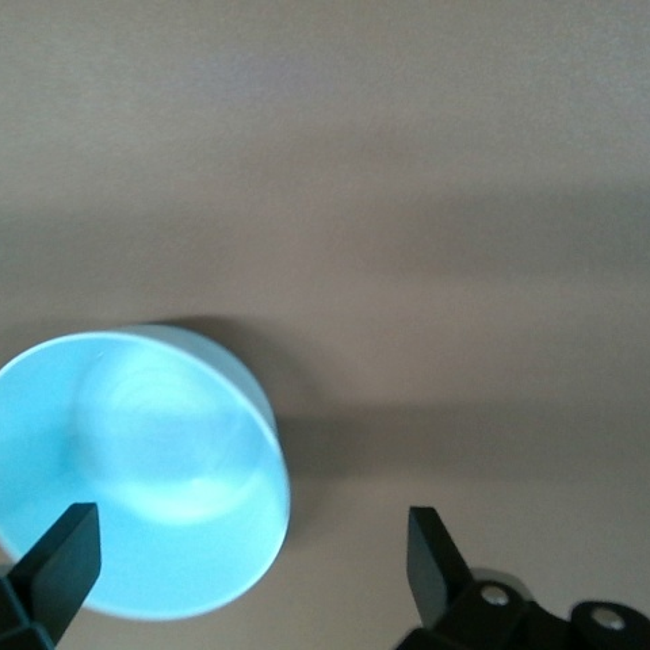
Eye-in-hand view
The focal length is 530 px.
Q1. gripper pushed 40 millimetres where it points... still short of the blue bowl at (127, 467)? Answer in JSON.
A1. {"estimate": true}

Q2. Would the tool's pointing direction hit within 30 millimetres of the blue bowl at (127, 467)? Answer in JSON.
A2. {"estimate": false}

